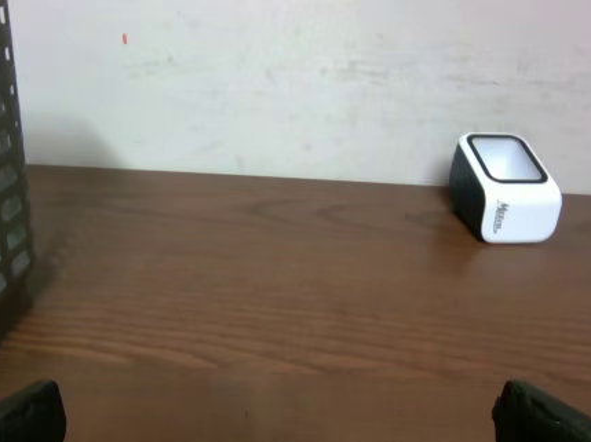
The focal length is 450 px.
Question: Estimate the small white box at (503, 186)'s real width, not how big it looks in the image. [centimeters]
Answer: 11.3 cm.

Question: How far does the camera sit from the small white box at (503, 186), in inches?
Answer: 18.3 in.

